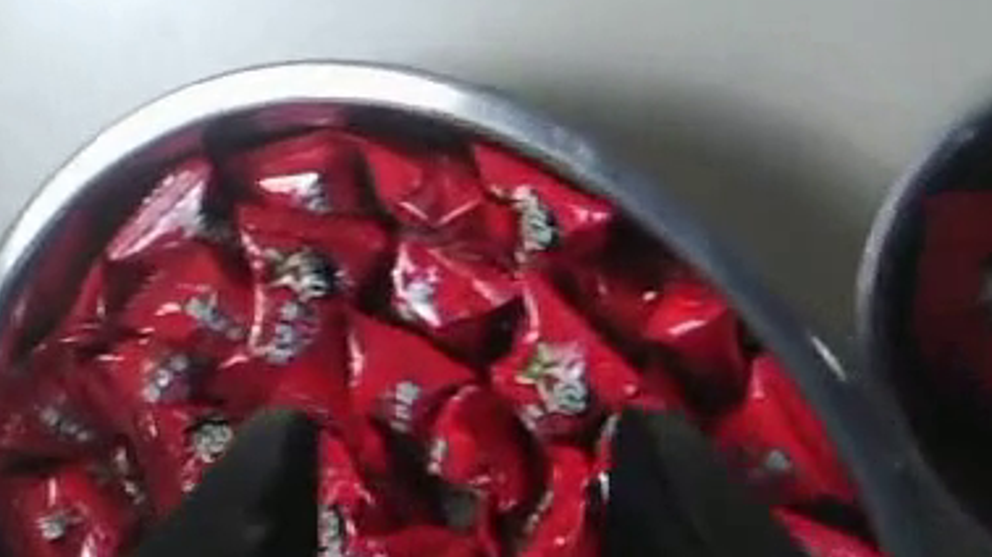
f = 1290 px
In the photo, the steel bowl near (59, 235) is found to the left of the gripper.
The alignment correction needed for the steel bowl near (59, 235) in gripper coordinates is 3.5 in to the left and 1.8 in down.
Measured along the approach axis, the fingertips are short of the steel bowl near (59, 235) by 6.4 in.
